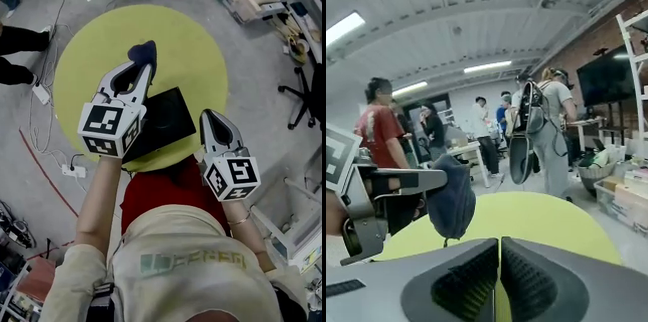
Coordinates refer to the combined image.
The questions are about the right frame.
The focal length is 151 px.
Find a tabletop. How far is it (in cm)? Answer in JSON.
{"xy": [555, 214], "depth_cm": 38.7}
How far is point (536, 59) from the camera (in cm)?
455.1
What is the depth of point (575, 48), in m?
2.888
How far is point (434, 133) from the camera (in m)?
2.102
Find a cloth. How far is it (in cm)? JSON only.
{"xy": [448, 199], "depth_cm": 23.2}
